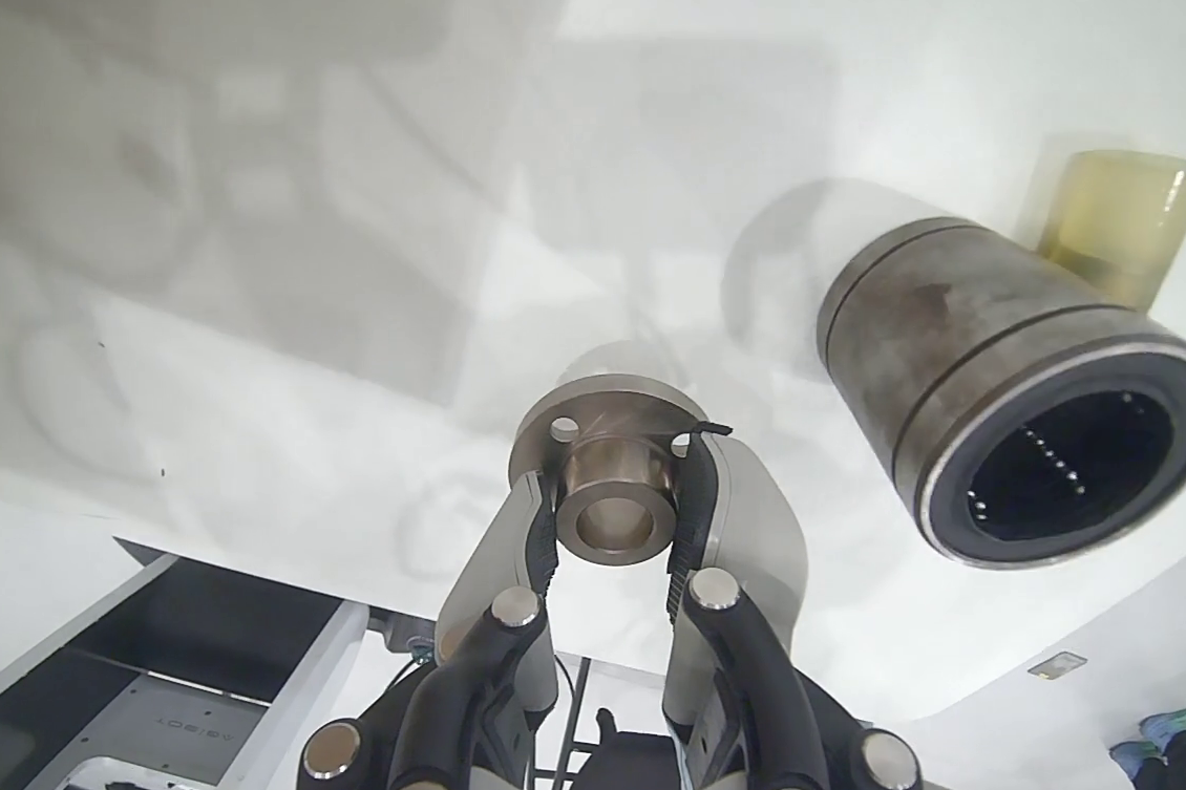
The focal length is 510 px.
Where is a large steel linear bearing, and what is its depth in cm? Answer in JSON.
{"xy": [1011, 384], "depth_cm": 7.6}
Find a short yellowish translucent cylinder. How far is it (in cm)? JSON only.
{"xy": [1117, 221], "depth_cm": 10.6}
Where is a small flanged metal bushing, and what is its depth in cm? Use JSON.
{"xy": [614, 481], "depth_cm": 11.7}
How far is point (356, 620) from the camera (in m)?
0.574
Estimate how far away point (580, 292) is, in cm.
13.9
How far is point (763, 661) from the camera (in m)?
0.074
